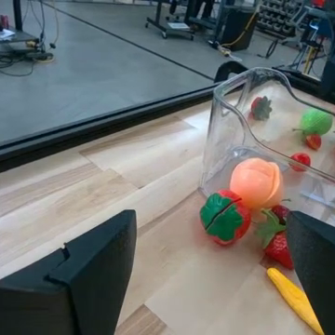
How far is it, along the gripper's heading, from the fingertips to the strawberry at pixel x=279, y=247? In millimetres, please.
138mm.
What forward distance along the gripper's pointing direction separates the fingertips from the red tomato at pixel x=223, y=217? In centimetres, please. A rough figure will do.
14cm.
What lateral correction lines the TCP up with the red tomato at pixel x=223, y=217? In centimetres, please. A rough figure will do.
2cm right.
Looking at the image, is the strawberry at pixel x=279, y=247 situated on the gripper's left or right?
Right.
